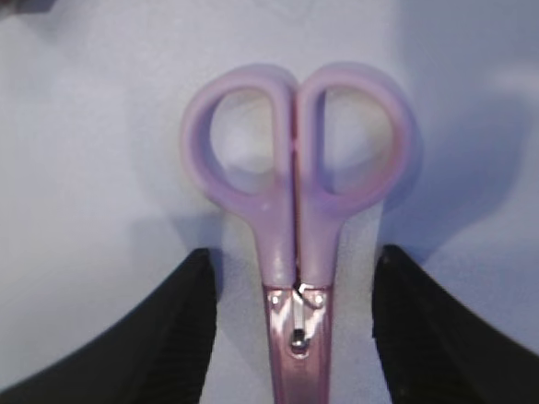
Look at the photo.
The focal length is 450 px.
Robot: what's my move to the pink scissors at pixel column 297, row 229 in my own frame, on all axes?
Right 0.0 inches, then up 0.5 inches, then back 0.2 inches
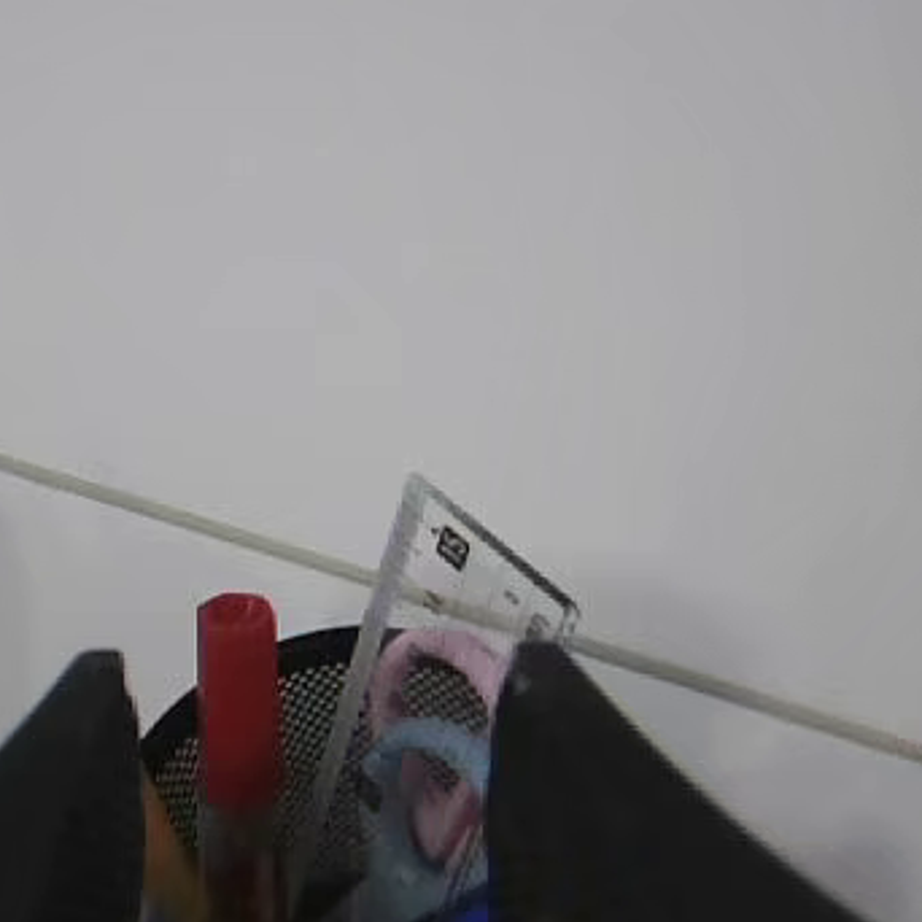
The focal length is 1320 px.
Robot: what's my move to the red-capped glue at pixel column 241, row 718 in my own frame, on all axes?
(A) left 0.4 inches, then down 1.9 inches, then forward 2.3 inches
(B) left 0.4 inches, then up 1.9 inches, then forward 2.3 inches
A
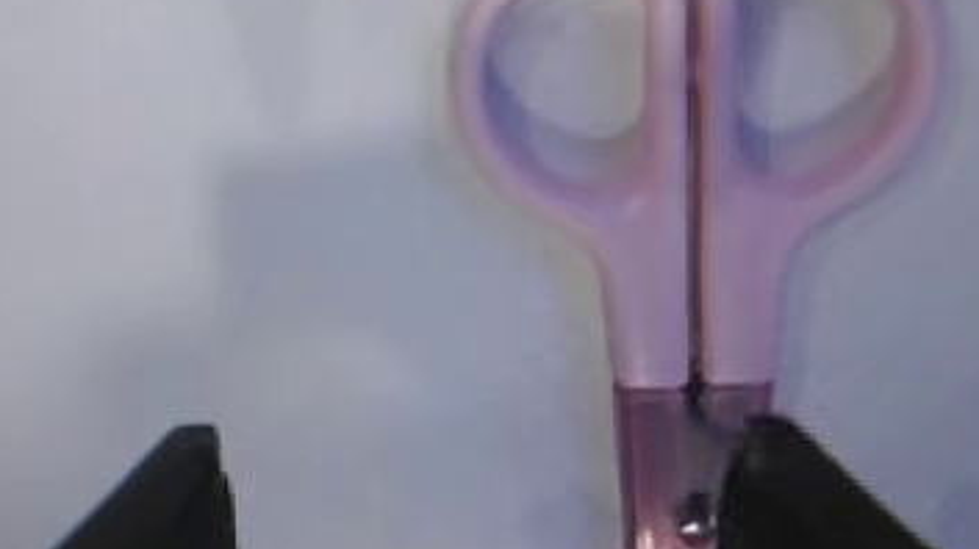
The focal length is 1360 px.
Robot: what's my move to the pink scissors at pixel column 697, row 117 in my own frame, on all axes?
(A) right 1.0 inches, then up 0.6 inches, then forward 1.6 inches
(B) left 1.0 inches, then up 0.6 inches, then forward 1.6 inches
A
